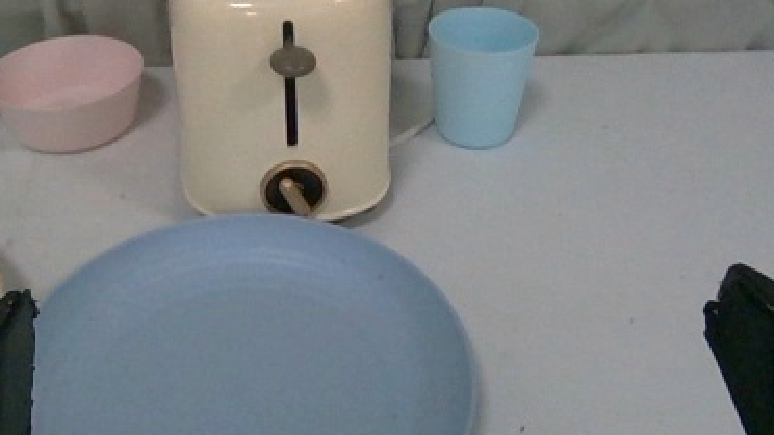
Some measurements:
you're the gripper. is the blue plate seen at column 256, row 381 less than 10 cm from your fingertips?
nope
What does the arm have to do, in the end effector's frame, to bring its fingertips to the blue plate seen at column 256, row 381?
left 1.7 cm, down 25.6 cm, forward 21.5 cm
